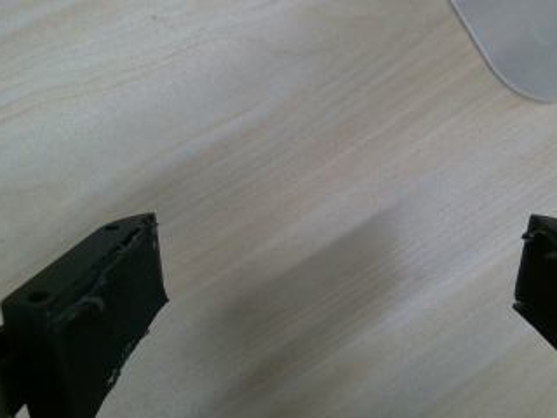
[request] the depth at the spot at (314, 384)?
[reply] 12.9 cm
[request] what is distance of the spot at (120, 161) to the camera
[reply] 13.1 cm
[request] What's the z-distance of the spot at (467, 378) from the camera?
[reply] 13.2 cm
